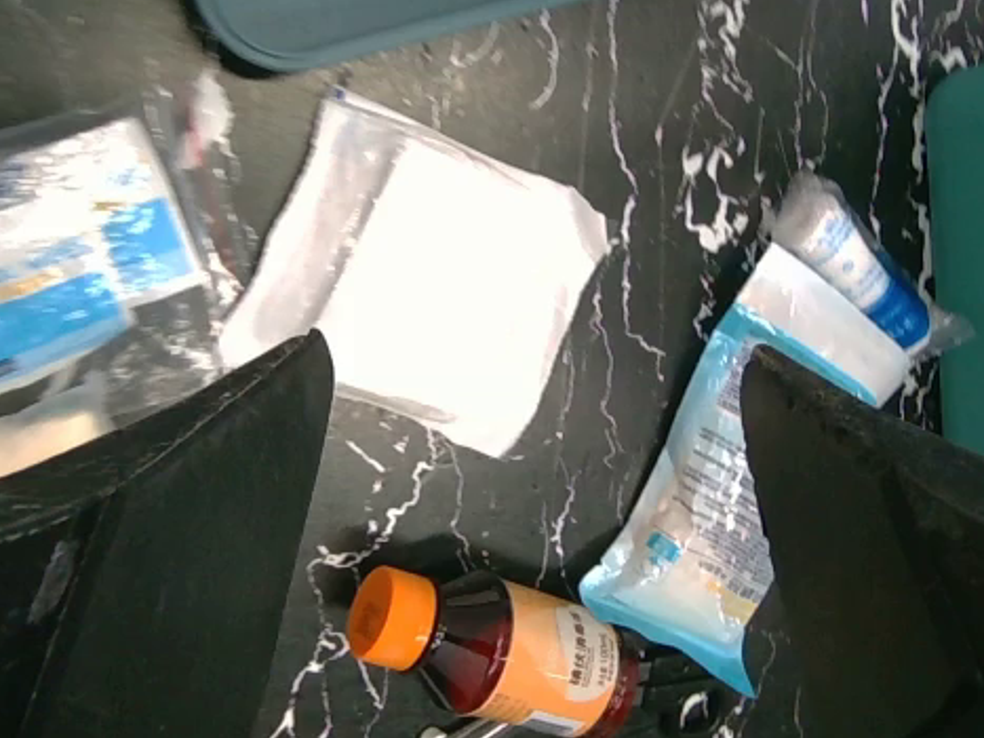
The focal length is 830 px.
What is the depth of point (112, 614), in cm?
7.7
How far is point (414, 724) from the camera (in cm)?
29.8
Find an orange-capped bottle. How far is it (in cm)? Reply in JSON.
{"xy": [502, 652], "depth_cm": 26.0}
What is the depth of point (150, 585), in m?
0.084
